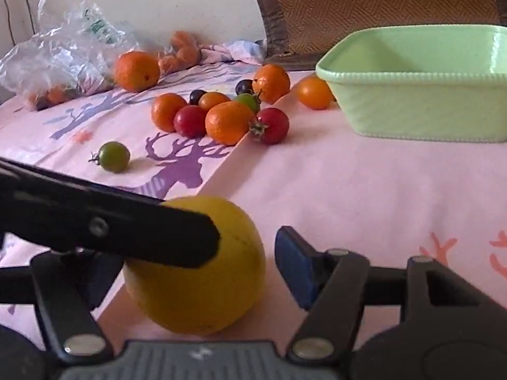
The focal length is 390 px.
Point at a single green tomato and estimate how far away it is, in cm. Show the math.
Location: (114, 155)
Endpoints: (99, 148), (128, 166)
Size in the image = √((128 - 99)² + (166 - 148)²) = 34 px
True size ≈ 2.9 cm
Distance from the camera = focal length × true size / size in the image = 390 × 2.9 / 34 = 33.3 cm
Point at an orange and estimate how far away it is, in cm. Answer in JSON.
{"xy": [136, 71], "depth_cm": 54.9}
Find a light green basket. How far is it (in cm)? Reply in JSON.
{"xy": [436, 85], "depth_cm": 20.7}
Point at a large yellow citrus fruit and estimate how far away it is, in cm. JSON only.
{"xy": [202, 277], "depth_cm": 12.0}
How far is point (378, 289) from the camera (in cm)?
8.4
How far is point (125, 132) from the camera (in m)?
0.417
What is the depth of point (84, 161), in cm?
37.7
